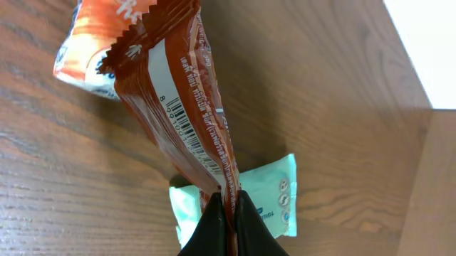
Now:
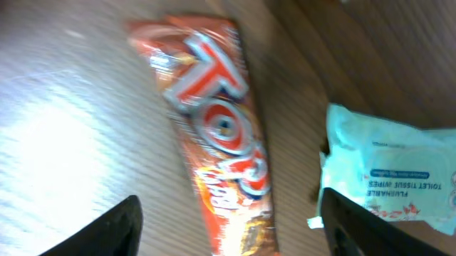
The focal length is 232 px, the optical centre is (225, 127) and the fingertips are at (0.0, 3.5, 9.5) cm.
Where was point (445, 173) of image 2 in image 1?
[273, 201]
